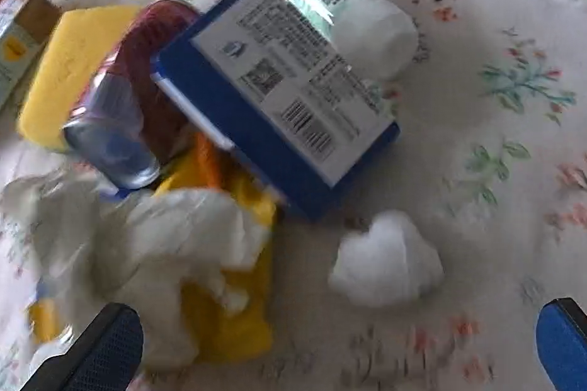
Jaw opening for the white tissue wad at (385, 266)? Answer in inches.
I'd say 1.5 inches.
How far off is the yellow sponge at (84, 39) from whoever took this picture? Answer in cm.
20.8 centimeters from the camera.
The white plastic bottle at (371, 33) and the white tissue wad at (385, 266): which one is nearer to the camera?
Looks like the white tissue wad.
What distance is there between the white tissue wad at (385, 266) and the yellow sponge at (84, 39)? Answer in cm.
approx 19.6 centimeters
